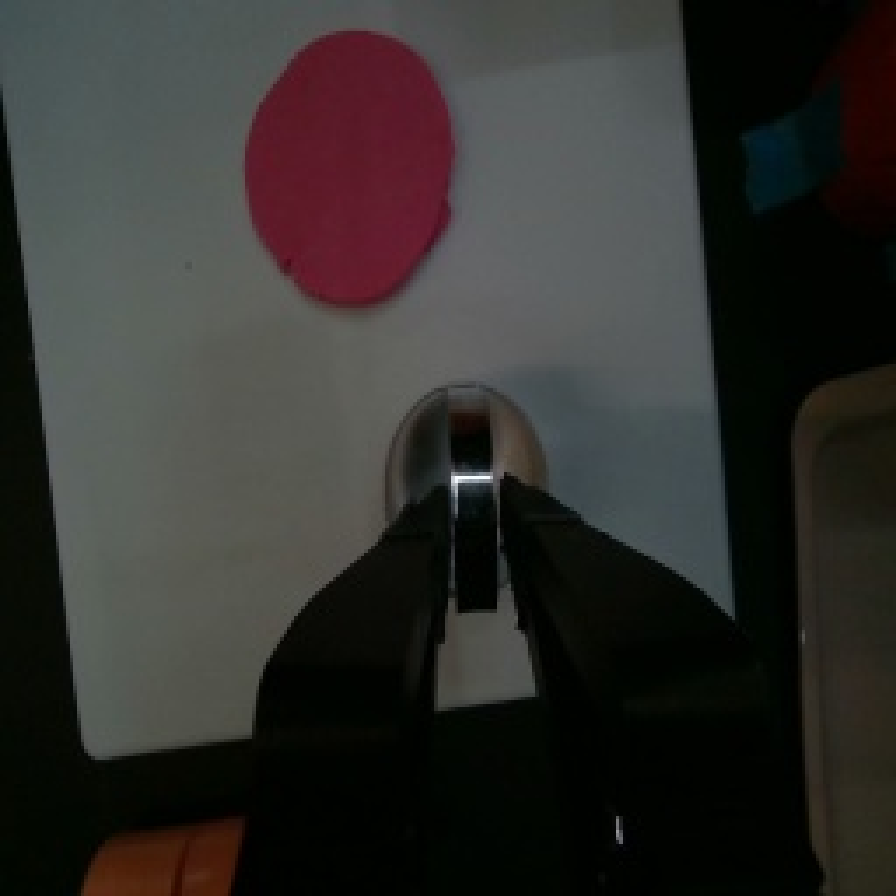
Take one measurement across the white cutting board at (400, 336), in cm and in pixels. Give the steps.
Actual span ≈ 26.6 cm
Endpoints: (40, 381), (704, 299)
Apparent span = √((704 − 40)² + (381 − 299)²) = 669 px
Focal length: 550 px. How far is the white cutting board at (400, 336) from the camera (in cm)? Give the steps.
Depth = focal length × actual span ÷ apparent span = 550 × 26.6 ÷ 669 = 21.9 cm
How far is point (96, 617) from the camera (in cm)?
22.3
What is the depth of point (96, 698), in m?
0.23
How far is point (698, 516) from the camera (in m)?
0.21
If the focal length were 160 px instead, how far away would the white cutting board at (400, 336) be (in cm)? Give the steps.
Depth = focal length × actual span ÷ apparent span = 160 × 26.6 ÷ 669 = 6.4 cm
